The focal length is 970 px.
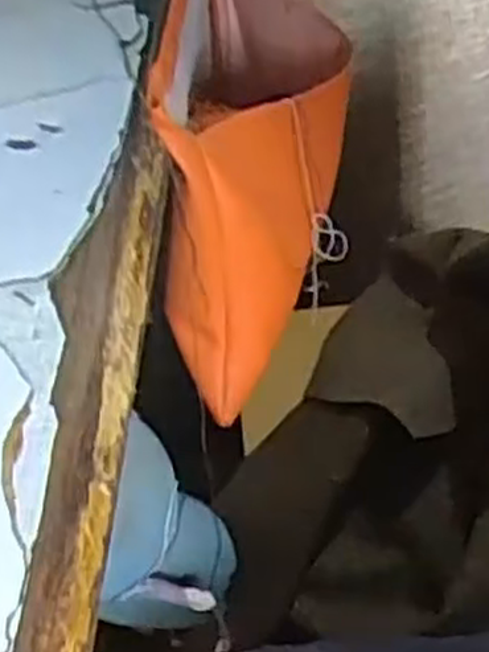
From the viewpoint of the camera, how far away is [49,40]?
1.496 feet

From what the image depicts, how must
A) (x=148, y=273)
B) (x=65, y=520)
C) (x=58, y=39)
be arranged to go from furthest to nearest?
(x=58, y=39) > (x=148, y=273) > (x=65, y=520)

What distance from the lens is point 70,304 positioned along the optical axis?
0.35 metres

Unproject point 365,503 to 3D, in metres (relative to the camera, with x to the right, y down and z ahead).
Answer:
(0.095, 0.139, 0.752)

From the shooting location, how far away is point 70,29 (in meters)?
0.46

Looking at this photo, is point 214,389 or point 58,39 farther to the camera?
point 214,389

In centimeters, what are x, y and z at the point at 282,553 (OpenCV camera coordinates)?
(3.0, 18.3, 76.6)

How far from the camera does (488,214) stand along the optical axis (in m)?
1.11

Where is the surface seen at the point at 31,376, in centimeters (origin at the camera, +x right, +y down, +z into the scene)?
(-6.9, 1.7, 32.4)

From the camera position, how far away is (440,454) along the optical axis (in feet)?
2.40

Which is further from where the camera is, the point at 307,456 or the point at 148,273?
the point at 307,456

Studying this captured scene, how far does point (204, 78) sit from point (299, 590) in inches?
15.27

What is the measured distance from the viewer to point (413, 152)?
101.8cm

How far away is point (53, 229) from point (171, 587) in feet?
0.60

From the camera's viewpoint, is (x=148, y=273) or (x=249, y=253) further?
(x=249, y=253)

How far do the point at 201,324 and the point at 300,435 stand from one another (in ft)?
0.97

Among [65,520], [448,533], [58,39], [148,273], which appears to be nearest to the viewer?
[65,520]

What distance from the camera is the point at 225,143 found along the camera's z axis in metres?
0.47

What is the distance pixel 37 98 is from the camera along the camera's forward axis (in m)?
0.42

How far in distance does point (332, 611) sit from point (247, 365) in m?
0.29

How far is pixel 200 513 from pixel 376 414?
0.910 ft

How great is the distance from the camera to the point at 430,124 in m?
1.00

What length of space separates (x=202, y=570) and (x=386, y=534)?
289mm
